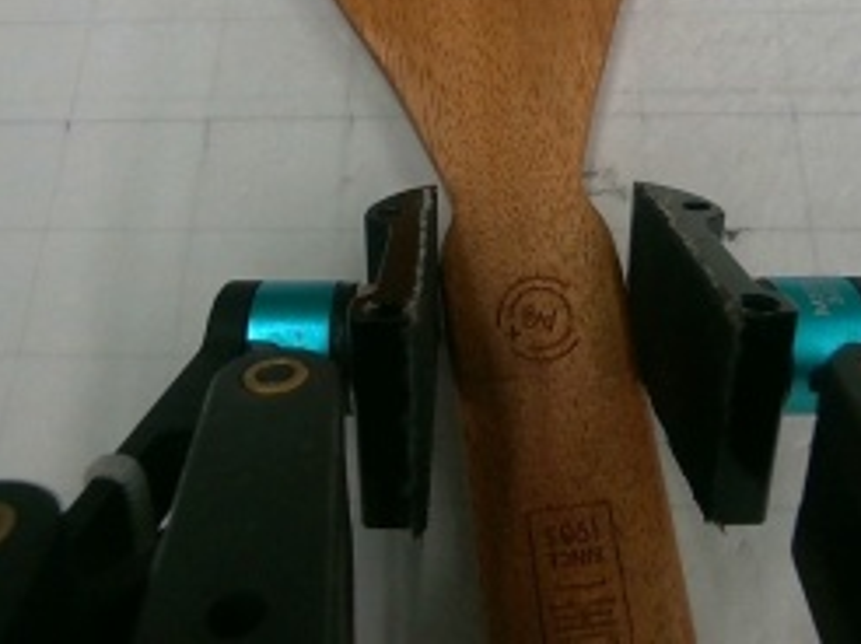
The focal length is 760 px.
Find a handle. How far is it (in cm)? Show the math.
Position in the image: (579, 554)
Edges: (465, 436), (646, 411)
Size in pixels = √((646 − 465)² + (436 − 411)²) = 183 px
True size ≈ 2.1 cm
Depth = focal length × true size ÷ size in pixels = 760 × 2.1 ÷ 183 = 8.7 cm
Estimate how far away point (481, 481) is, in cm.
8.6
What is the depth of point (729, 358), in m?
0.066
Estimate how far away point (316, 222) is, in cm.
11.9
